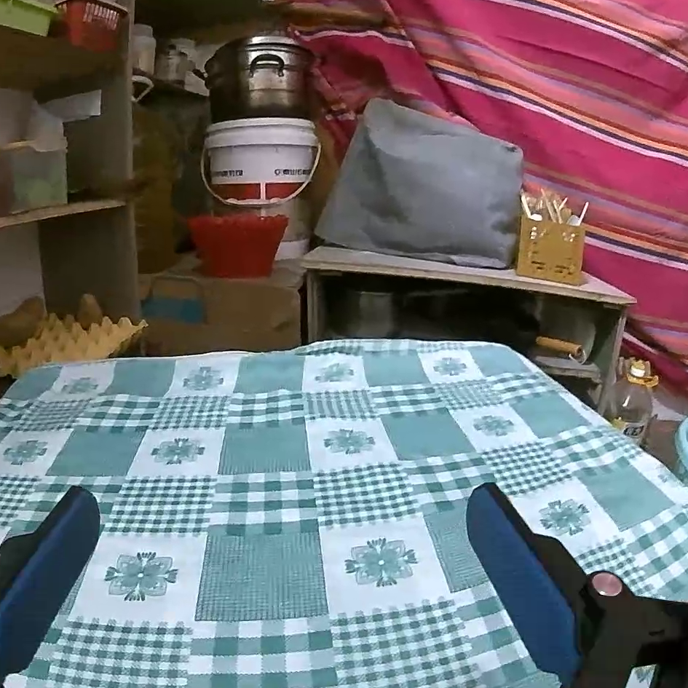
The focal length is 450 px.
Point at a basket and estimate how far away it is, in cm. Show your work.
Pixel: (237, 247)
Endpoints: (196, 246), (278, 246)
Size in the image = 278 − 196 = 82 px
Physical size ≈ 17.6 cm
Distance from the camera = focal length × physical size / size in the image = 450 × 17.6 / 82 = 96.6 cm
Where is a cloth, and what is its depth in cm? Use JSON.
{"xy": [282, 635], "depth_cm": 22.2}
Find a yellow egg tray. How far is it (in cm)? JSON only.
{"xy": [60, 339], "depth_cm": 81.3}
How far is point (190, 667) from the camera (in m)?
0.199
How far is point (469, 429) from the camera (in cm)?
42.4
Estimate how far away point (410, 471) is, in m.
0.365
